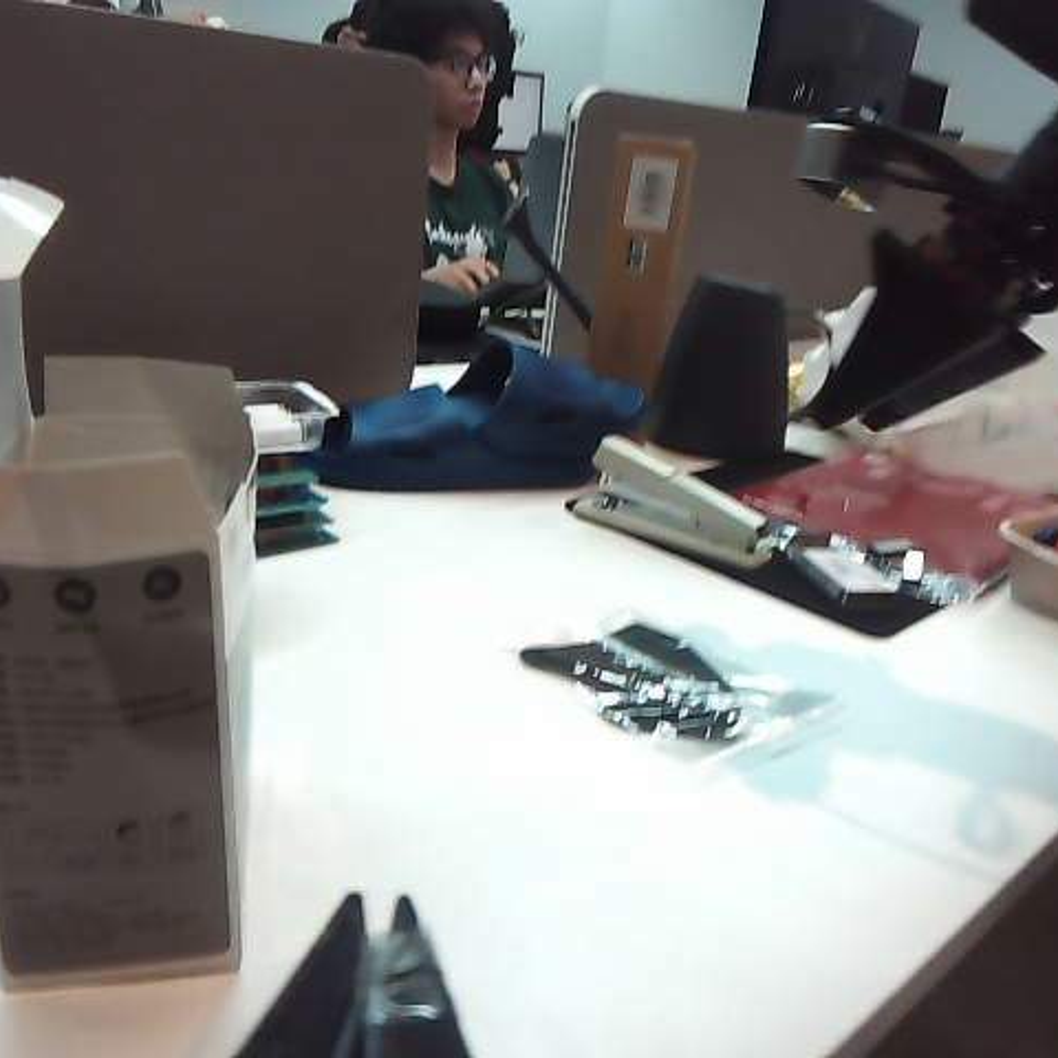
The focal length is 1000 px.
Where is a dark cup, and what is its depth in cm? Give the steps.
Position in the image: (721, 391)
Opposite edges: (711, 454), (736, 280)
Apparent size = √((736 − 711)² + (454 − 280)²) = 176 px
True size ≈ 17.3 cm
Distance from the camera = focal length × true size / apparent size = 1000 × 17.3 / 176 = 98.3 cm
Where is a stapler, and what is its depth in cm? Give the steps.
Position in the image: (653, 501)
Opposite edges: (603, 477), (765, 561)
Apparent size = √((765 − 603)² + (561 − 477)²) = 182 px
True size ≈ 14.4 cm
Distance from the camera = focal length × true size / apparent size = 1000 × 14.4 / 182 = 79.1 cm
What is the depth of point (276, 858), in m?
0.411
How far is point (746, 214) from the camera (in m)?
1.173
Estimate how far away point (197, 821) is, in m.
0.325
